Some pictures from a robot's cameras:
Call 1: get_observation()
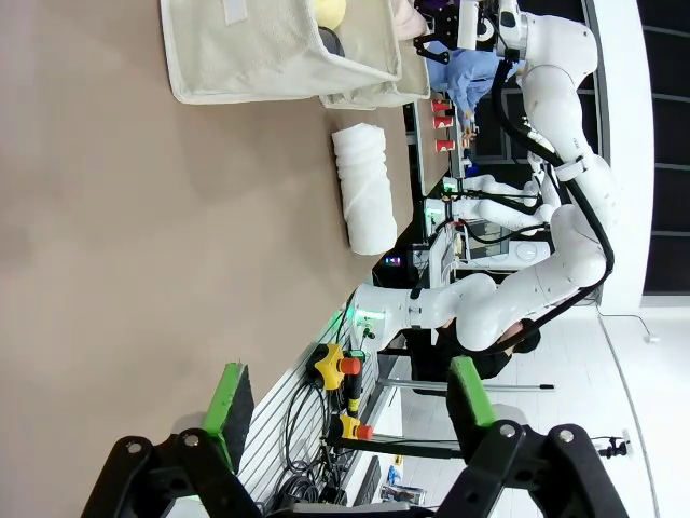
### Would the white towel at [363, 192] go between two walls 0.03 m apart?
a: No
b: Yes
a

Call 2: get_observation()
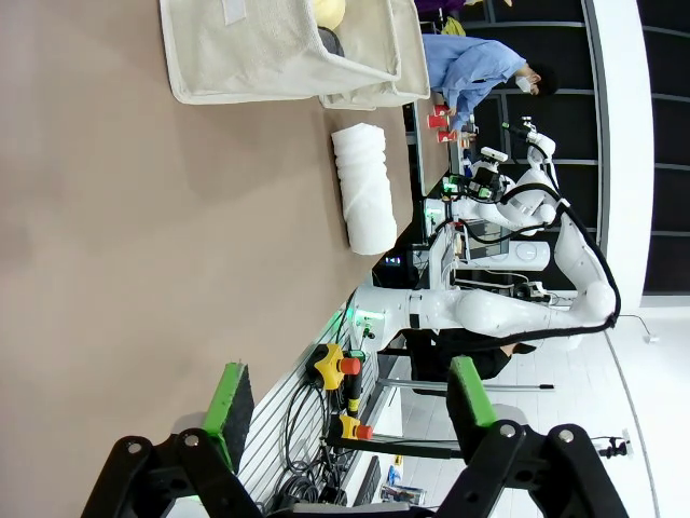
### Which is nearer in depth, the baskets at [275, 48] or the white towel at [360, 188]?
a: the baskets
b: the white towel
a

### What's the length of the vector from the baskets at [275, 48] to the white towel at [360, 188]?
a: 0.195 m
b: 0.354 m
b

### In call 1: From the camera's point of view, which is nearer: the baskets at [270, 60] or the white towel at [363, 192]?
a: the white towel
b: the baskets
b

